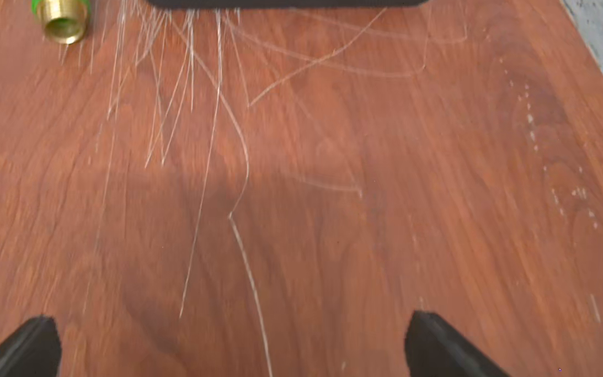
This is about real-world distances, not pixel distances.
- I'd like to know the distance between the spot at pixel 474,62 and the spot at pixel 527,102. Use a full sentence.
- The segment joining the spot at pixel 474,62 and the spot at pixel 527,102 has a length of 3.8 cm.
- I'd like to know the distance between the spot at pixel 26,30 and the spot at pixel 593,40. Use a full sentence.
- The segment joining the spot at pixel 26,30 and the spot at pixel 593,40 has a length of 39.0 cm.
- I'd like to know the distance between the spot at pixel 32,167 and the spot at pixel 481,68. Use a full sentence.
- The segment joining the spot at pixel 32,167 and the spot at pixel 481,68 has a length of 25.9 cm.
